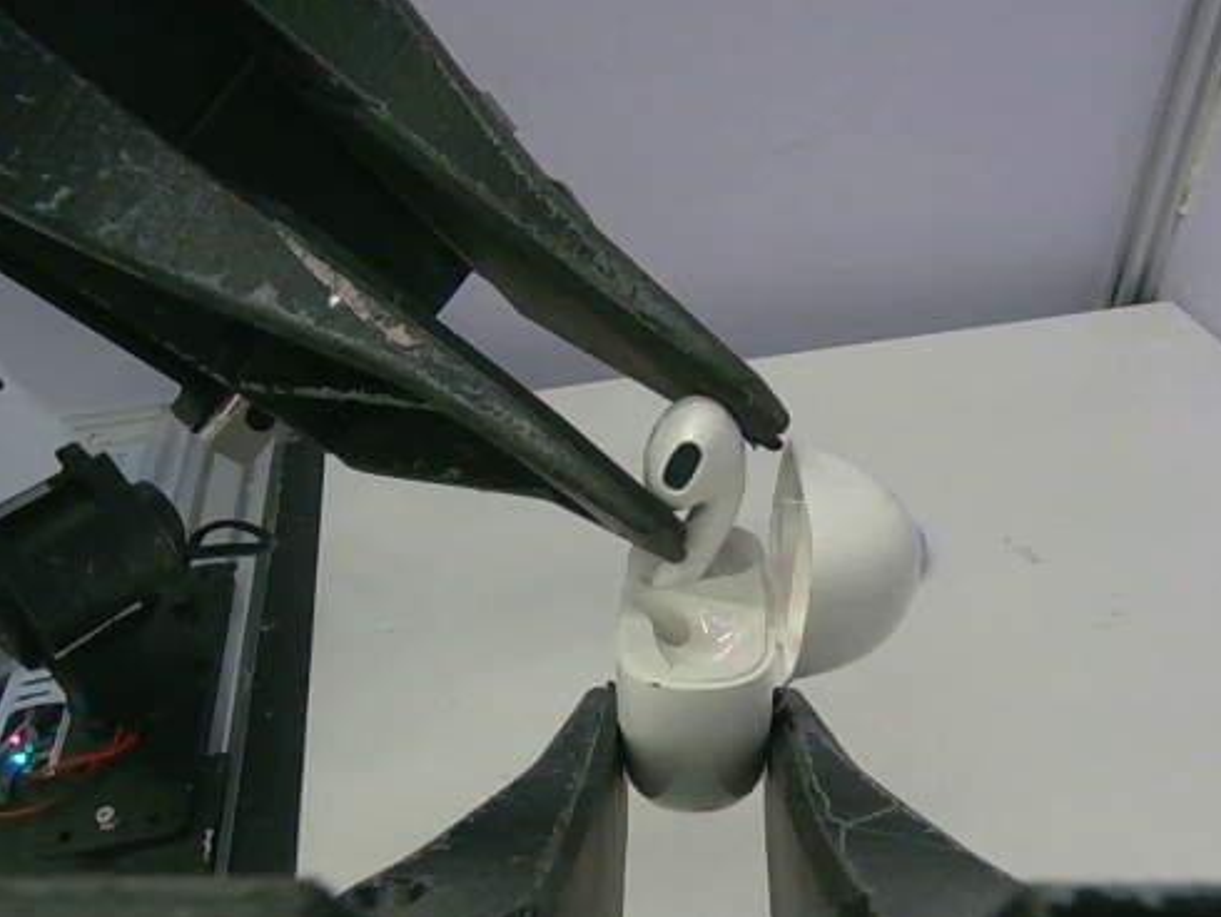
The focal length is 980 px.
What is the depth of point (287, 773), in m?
0.497
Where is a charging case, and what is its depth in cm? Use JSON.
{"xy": [708, 644], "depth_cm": 12.3}
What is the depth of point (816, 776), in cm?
10.5
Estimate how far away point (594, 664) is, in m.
0.541
